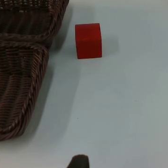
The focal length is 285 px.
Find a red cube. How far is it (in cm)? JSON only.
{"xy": [89, 40], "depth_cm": 54.0}
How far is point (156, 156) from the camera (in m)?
0.431
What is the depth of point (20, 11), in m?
0.659
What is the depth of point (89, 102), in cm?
50.2
